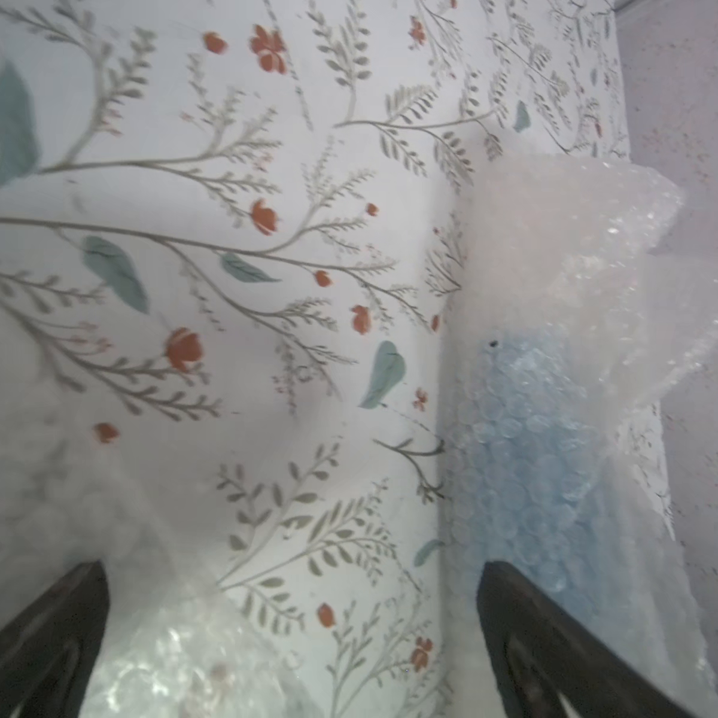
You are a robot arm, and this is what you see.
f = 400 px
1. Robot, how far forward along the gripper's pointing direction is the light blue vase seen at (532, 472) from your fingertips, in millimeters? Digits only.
62
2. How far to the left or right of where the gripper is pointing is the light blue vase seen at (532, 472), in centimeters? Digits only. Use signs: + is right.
9.2
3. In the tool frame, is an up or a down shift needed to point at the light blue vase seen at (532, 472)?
down
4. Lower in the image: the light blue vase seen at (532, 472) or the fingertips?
the fingertips
